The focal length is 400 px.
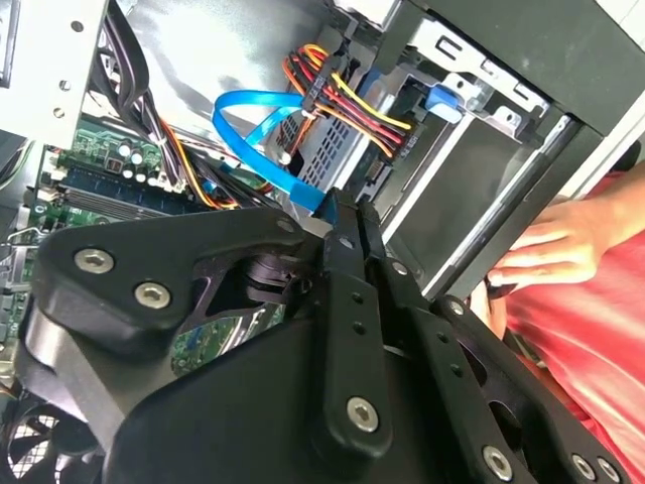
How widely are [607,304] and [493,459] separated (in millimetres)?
601

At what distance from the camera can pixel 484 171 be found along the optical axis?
0.238 meters

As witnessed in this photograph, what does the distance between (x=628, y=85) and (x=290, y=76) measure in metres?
0.157

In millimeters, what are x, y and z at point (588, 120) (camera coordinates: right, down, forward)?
(128, -57, 189)

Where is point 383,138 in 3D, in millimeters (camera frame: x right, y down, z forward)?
(29, -47, 184)

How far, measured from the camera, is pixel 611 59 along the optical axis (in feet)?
0.570

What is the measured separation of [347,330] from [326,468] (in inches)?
1.03

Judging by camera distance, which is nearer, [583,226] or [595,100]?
[595,100]

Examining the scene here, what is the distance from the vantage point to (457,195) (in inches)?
10.06

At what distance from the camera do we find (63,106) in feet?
0.453

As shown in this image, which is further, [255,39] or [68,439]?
[68,439]

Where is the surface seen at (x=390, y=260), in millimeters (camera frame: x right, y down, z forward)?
(22, 7, 128)

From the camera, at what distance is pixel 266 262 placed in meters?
0.108

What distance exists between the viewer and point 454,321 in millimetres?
113

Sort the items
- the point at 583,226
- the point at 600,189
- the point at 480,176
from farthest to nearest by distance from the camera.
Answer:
1. the point at 600,189
2. the point at 583,226
3. the point at 480,176

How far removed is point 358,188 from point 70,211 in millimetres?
240

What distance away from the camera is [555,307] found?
0.604m

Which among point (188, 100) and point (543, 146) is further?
point (188, 100)

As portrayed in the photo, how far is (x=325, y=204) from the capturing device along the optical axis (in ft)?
0.517

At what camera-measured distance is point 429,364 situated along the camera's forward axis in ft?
0.271

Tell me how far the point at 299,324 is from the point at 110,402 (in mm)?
38

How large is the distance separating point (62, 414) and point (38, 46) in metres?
0.316

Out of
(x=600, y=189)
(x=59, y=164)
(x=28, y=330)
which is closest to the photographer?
(x=28, y=330)
